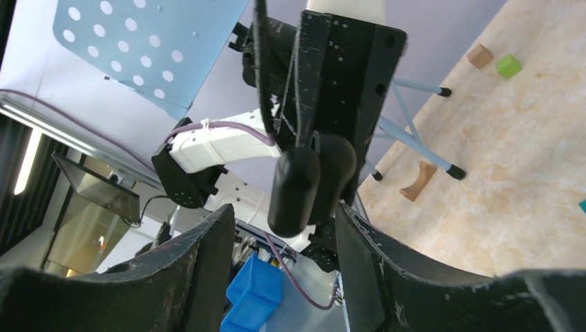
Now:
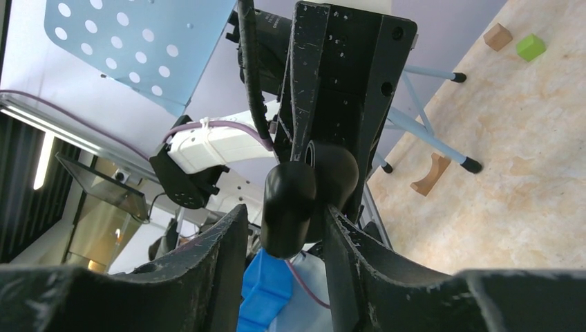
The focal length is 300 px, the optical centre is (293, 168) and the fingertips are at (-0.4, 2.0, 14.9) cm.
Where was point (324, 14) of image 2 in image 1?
[326, 23]
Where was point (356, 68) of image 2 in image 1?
[353, 71]
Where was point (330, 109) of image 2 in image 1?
[329, 108]
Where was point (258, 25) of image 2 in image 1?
[269, 31]
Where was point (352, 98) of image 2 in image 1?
[348, 98]
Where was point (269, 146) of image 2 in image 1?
[273, 140]
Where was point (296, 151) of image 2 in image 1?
[300, 141]
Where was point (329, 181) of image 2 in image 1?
[330, 167]
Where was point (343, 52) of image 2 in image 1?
[342, 57]
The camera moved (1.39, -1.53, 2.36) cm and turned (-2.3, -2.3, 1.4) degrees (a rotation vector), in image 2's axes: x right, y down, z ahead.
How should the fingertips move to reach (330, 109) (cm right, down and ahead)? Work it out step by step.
Same point in image 1: (329, 108)
Lens distortion: small
Without the rotation = (329, 108) rotated by (2.3, 2.3, -1.4) degrees = (340, 94)
Shift in y = 94 - 109 = -15 px
Pixels from centre = 94 - 168 = -74 px
Depth = (focal length * move down - pixels from centre * move ahead) / shift = (300 * (-1.53) - (-74) * 2.36) / (-15) = (-459 - (-174.64)) / (-15) = -284.36 / (-15) = 19.0 cm
Right of the camera = (x - centre x) * depth / focal length = (330 - 293) * 19.0 / 300 = 2.3 cm
Down from the camera = (y - centre y) * depth / focal length = (109 - 168) * 19.0 / 300 = -3.7 cm
From the fingertips = (right, down, depth) - fingertips = (2.3, -3.7, 19.0) - (-0.4, 2.0, 14.9) = (2.7, -5.7, 4.1) cm
Between the fingers? no
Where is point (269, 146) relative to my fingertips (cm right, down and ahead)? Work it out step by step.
Same point in image 1: (273, 140)
Lens distortion: small
Without the rotation = (273, 140) rotated by (2.3, 2.3, -1.4) degrees = (284, 128)
Shift in y = 128 - 146 = -18 px
Pixels from centre = 128 - 168 = -40 px
Depth = (focal length * move down - pixels from centre * move ahead) / shift = (300 * (-1.53) - (-40) * 2.36) / (-18) = (-459 - (-94.4)) / (-18) = -364.6 / (-18) = 20.3 cm
Right of the camera = (x - centre x) * depth / focal length = (269 - 293) * 20.3 / 300 = -1.6 cm
Down from the camera = (y - centre y) * depth / focal length = (146 - 168) * 20.3 / 300 = -1.5 cm
From the fingertips = (right, down, depth) - fingertips = (-1.6, -1.5, 20.3) - (-0.4, 2.0, 14.9) = (-1.2, -3.5, 5.4) cm
Between the fingers? no
